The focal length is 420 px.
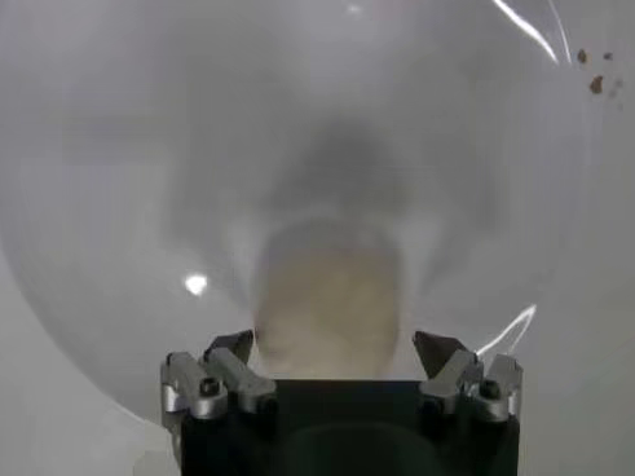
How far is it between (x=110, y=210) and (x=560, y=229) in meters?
0.268

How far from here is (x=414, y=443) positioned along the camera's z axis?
13.3 centimetres

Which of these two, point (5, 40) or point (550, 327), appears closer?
point (5, 40)

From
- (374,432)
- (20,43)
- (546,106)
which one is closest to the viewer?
(374,432)

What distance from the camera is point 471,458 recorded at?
131 mm

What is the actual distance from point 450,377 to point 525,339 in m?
0.137

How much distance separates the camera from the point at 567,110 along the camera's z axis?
25.5cm

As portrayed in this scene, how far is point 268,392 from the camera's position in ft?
0.487

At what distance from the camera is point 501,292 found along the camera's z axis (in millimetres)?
266

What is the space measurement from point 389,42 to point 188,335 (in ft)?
0.673

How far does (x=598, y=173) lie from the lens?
26.3 centimetres

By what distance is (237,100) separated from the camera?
0.753 feet

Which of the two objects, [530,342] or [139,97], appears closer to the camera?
[139,97]

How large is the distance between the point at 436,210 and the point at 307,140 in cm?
8.7

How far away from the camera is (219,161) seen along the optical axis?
23.4 cm

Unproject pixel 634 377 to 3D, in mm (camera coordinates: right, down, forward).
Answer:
(217, 95, 288)

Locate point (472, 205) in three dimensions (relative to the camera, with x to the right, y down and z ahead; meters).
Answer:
(0.093, -0.020, 0.255)

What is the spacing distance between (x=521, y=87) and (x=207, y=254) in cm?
20.7

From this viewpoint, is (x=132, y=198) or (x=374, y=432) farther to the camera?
(x=132, y=198)

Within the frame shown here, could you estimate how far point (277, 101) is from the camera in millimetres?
231

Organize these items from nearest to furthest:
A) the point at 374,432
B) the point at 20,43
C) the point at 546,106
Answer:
1. the point at 374,432
2. the point at 20,43
3. the point at 546,106

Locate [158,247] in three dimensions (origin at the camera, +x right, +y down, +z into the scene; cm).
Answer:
(-9.0, 0.6, 23.8)

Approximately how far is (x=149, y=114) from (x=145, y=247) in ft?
0.239
